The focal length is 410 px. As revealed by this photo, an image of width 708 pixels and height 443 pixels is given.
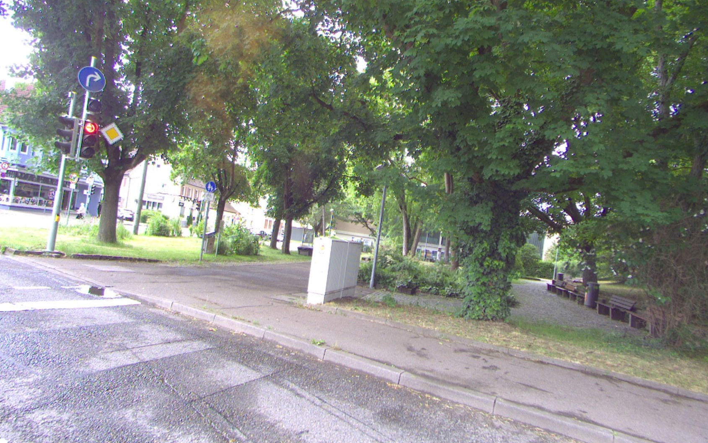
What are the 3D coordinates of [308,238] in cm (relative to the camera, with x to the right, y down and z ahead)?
(-371, 135, 3331)

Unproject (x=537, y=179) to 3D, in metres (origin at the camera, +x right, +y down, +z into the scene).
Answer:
(3.16, -0.69, 7.18)

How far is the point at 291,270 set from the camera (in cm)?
1676

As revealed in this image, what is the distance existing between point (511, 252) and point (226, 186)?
26370 mm

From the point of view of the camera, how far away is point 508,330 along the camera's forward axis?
788cm

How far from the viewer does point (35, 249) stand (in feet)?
34.8

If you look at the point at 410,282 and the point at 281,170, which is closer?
the point at 410,282

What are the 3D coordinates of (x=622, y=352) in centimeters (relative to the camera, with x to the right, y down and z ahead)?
(484, 228, 747)

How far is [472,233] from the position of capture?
8959 millimetres

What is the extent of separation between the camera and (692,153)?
7.11 metres

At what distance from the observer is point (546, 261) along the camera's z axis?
5278 centimetres

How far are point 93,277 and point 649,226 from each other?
9.97 meters

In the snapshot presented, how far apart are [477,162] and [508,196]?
176 cm

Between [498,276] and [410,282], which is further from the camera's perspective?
[410,282]

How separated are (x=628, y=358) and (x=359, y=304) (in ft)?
15.9

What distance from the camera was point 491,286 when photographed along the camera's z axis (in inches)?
335

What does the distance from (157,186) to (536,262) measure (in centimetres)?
4995

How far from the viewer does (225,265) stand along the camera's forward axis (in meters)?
15.7

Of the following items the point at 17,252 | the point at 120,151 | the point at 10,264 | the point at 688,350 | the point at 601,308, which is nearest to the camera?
the point at 688,350

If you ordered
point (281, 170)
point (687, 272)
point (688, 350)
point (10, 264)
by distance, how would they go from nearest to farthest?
point (687, 272)
point (688, 350)
point (10, 264)
point (281, 170)

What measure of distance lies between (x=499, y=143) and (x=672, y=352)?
533cm

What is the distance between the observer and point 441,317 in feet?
27.9

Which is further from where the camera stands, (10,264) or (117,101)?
(117,101)
